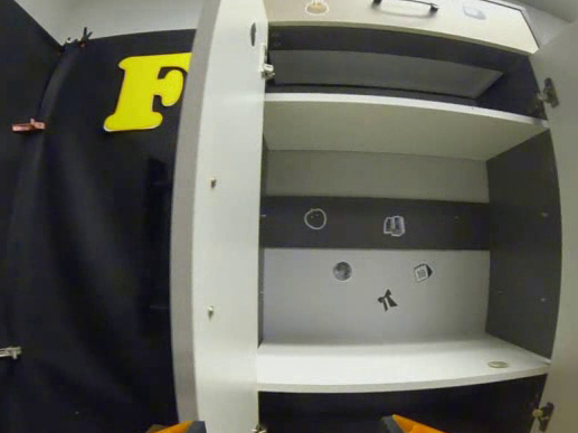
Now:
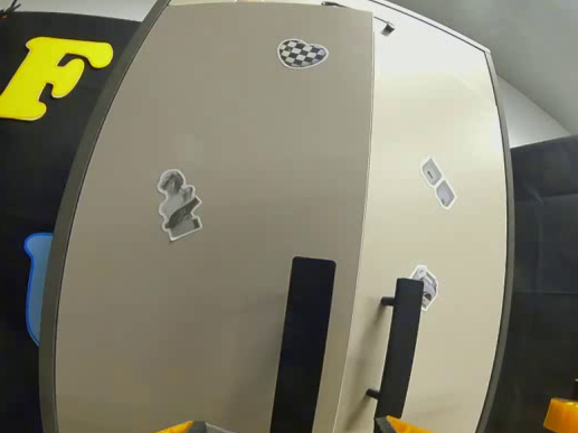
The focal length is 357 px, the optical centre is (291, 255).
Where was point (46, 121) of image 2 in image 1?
[163, 127]
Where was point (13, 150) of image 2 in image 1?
[137, 157]
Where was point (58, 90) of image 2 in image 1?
[167, 99]
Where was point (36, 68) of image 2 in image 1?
[138, 84]
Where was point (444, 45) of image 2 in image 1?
[483, 12]
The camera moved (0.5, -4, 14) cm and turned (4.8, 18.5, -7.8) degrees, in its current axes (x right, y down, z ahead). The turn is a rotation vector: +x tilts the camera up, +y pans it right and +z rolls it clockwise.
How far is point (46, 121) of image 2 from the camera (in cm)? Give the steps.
Same point in image 1: (163, 127)
Lens distortion: too large to triangulate
Depth by eye ≈ 67.9 cm
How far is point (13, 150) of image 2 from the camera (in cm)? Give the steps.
Same point in image 1: (137, 157)
Lens distortion: too large to triangulate
Depth by eye ≈ 64.3 cm
